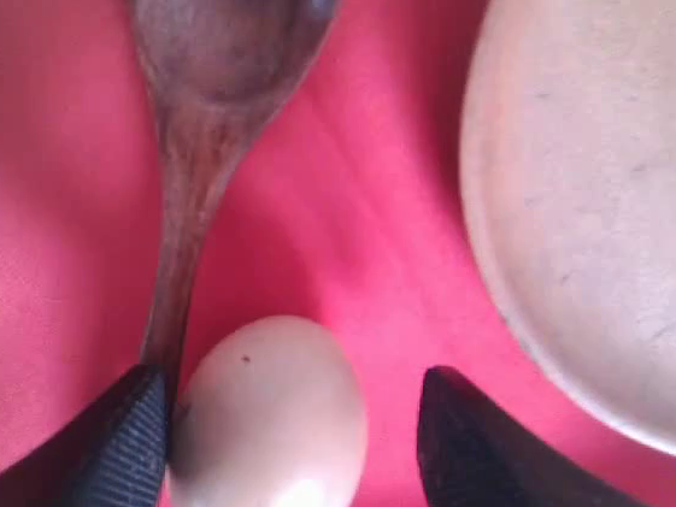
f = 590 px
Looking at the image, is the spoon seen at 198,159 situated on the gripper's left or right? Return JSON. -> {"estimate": "left"}
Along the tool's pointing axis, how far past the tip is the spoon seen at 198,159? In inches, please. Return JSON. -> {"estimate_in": 0.7}
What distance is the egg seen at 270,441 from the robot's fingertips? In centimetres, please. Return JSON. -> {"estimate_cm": 1.3}
